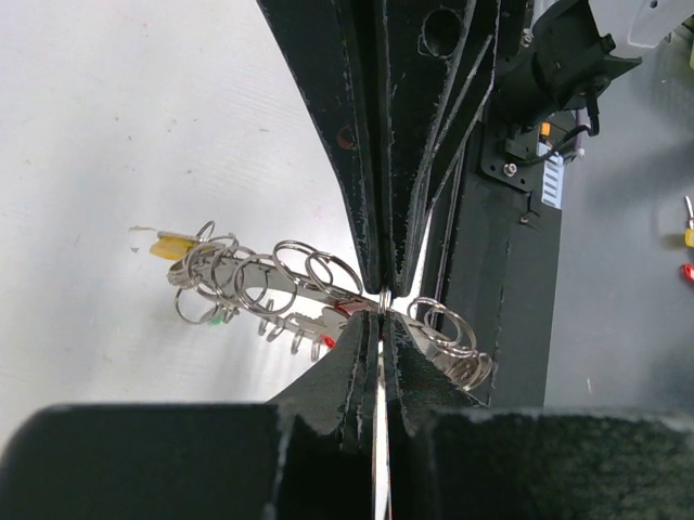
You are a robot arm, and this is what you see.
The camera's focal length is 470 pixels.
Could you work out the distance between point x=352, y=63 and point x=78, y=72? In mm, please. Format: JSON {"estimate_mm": 348}
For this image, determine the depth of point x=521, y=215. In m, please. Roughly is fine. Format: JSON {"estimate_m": 0.48}
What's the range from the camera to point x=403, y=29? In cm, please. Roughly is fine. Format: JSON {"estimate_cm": 9}
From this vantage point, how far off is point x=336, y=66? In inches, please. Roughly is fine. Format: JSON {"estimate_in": 4}
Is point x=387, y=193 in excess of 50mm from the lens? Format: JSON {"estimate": true}
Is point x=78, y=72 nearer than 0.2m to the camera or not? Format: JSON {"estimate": false}
